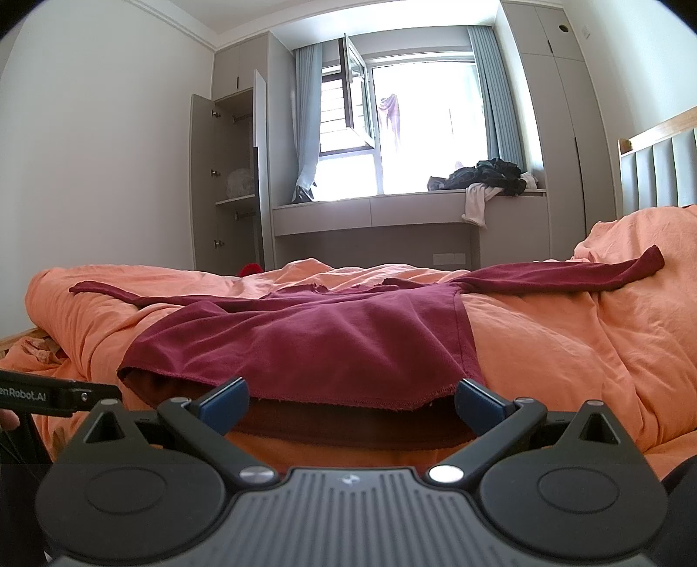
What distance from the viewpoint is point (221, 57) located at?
6.831ft

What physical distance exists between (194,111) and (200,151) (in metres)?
0.367

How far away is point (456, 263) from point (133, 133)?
8.439ft

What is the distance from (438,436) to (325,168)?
9.527ft

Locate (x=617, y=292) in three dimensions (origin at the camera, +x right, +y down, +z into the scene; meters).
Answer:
(0.437, -0.023, 0.404)

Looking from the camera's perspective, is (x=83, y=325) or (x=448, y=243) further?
(x=448, y=243)

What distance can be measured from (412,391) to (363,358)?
5.4 cm

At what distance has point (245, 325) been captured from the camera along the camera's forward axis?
14.61 inches

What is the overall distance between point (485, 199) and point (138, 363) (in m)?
1.951

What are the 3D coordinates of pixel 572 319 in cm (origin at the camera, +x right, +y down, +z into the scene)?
(32.8, 1.9, 40.5)

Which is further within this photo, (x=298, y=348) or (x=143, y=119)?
(x=143, y=119)

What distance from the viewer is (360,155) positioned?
8.779 ft

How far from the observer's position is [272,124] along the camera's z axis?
2165 millimetres

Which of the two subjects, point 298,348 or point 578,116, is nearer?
point 298,348

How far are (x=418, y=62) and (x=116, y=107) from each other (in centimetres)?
252.4

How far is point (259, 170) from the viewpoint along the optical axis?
6.443 feet

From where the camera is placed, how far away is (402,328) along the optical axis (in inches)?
11.34

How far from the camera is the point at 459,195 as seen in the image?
6.145 ft

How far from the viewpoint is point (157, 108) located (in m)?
1.677

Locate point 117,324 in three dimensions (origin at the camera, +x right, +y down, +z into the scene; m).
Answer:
(-0.393, 0.030, 0.437)

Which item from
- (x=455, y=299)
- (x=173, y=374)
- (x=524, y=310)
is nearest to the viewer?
(x=173, y=374)

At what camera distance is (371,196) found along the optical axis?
203.1 centimetres

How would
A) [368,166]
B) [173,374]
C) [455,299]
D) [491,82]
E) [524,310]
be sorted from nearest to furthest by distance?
[173,374]
[455,299]
[524,310]
[491,82]
[368,166]
